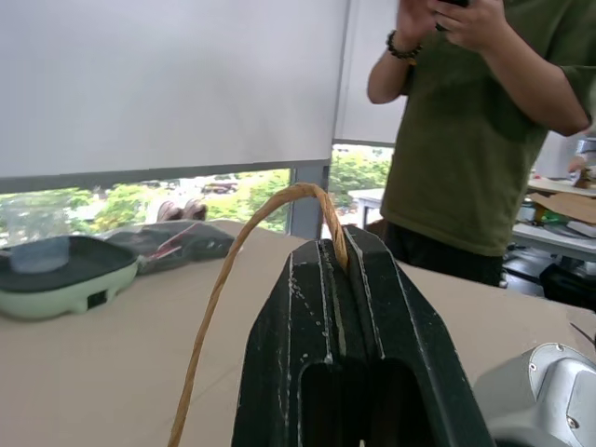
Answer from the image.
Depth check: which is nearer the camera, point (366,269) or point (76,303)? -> point (366,269)
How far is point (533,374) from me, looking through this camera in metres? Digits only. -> 0.174
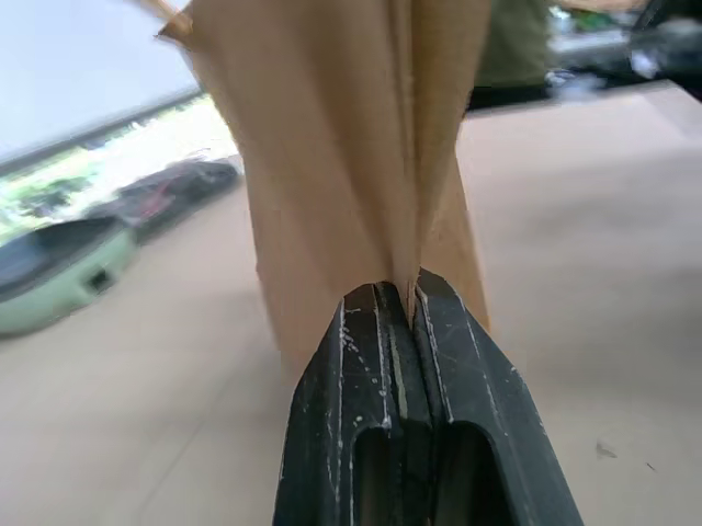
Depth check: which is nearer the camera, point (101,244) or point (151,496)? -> point (151,496)
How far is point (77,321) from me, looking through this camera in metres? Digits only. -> 0.367
